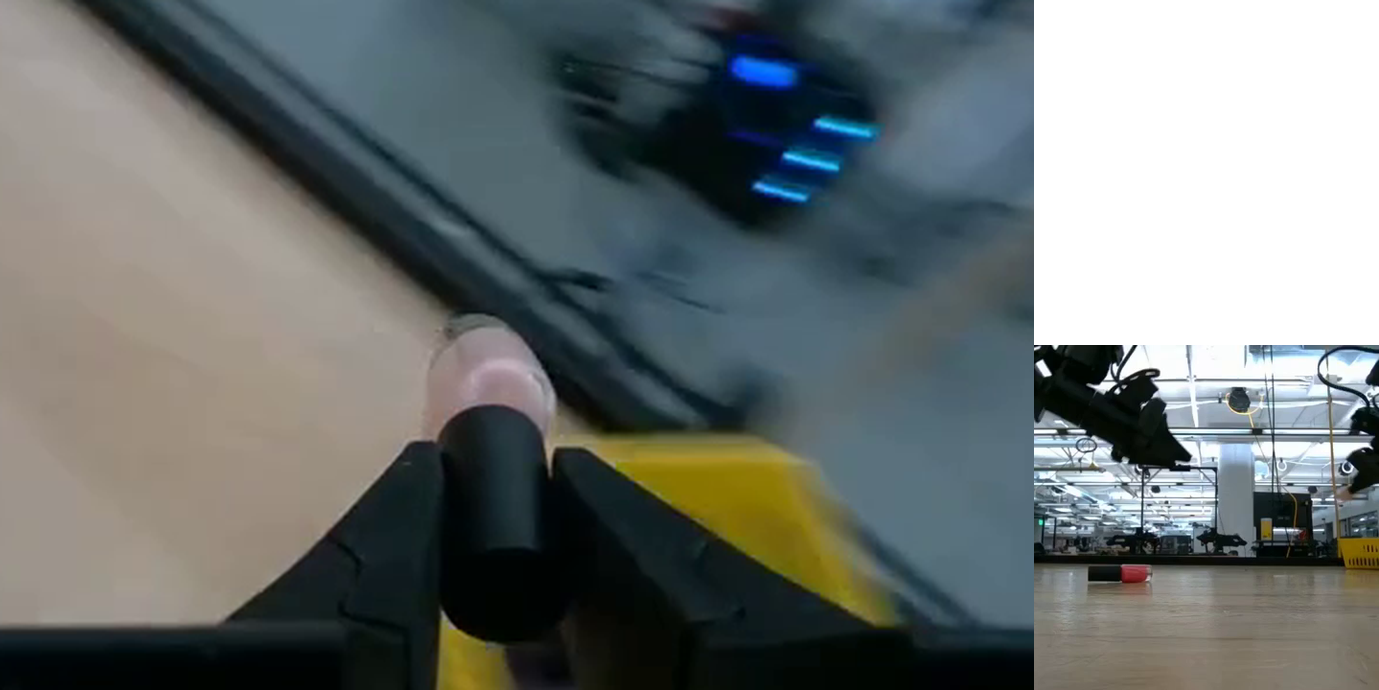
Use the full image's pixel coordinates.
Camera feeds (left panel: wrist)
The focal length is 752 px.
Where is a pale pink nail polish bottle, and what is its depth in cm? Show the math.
Location: (486, 389)
Edges: (426, 378), (547, 378)
Size in pixels = 547 - 426 = 121 px
Actual size ≈ 2.0 cm
Distance = focal length * actual size / size in pixels = 752 * 2.0 / 121 = 12.4 cm
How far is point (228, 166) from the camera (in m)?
0.33
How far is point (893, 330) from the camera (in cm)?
169.6
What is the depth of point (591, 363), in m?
0.33
